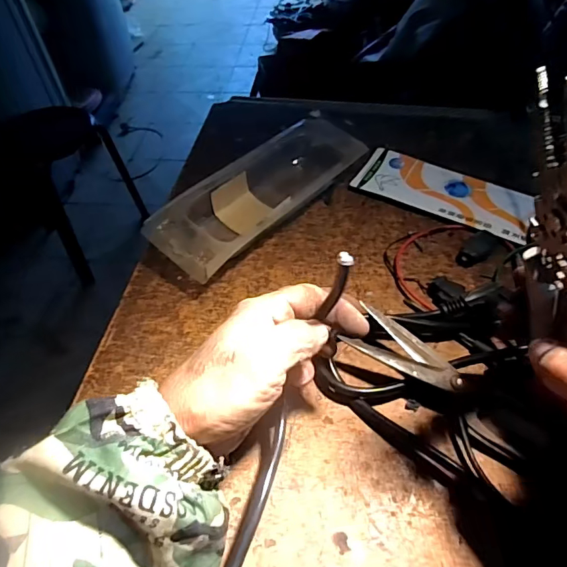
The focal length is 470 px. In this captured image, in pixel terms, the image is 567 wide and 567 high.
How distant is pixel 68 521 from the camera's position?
0.218 meters

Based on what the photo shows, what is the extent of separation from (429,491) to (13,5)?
191.9 centimetres

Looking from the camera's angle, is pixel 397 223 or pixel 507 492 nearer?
pixel 507 492

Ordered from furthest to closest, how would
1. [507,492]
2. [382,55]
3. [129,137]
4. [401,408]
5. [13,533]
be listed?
[129,137], [382,55], [401,408], [507,492], [13,533]

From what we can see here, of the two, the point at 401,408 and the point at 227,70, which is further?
the point at 227,70

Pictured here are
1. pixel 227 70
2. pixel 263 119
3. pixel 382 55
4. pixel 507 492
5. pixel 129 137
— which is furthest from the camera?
pixel 227 70

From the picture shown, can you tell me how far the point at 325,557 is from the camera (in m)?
0.289

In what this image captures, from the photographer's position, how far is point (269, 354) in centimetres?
25.2

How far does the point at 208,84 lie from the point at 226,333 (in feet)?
8.172

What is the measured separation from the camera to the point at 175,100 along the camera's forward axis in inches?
91.18

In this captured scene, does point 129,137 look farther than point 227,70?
No

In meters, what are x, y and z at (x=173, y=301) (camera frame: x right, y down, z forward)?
(-0.098, 0.016, 0.417)

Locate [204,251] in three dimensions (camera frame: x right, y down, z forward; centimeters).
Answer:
(-7.1, -2.8, 41.7)

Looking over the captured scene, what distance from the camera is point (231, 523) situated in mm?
301

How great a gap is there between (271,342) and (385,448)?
0.139 m

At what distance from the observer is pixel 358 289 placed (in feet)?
1.406

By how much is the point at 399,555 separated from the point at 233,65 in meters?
2.706

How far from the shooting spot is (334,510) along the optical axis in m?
0.306

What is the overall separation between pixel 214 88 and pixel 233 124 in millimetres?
2029

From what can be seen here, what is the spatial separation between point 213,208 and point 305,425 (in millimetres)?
243

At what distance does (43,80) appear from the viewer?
173.0 cm

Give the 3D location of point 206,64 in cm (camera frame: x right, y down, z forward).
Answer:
(-43.5, -123.3, 261.8)

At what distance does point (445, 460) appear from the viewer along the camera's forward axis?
0.327 meters
